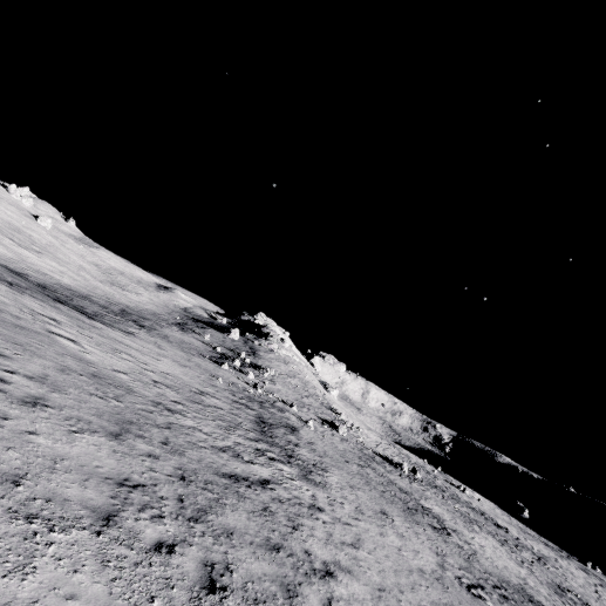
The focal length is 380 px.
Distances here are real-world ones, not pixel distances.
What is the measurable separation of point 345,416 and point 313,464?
56.8 m

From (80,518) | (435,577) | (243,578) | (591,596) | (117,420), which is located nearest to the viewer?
(80,518)

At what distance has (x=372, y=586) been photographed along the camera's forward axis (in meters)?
10.5

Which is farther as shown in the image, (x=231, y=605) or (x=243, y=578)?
(x=243, y=578)

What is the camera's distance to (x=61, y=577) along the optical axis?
4.33m

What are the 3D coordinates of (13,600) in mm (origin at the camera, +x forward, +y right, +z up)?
(3664, -3093, -3192)

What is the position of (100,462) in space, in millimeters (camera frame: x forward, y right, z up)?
(7865, -4474, -3551)

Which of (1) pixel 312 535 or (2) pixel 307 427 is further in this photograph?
(2) pixel 307 427

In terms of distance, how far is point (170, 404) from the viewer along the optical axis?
17030mm

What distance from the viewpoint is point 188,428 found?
15.0 meters

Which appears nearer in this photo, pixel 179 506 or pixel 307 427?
pixel 179 506

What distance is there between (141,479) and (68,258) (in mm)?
83295

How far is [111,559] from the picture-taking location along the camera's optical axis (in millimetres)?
5197

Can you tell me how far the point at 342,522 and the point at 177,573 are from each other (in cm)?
1118

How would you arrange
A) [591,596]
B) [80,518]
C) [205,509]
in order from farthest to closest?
[591,596] → [205,509] → [80,518]

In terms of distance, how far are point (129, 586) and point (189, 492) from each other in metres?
4.44

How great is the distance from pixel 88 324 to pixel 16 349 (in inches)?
620

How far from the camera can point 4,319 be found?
13.8 metres

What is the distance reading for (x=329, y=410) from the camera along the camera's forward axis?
7292 centimetres

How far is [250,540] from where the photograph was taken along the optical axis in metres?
8.70

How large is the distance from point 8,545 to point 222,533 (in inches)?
192

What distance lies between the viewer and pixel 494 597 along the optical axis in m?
17.4

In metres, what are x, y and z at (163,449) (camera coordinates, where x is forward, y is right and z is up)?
(11.12, -4.32, -4.59)
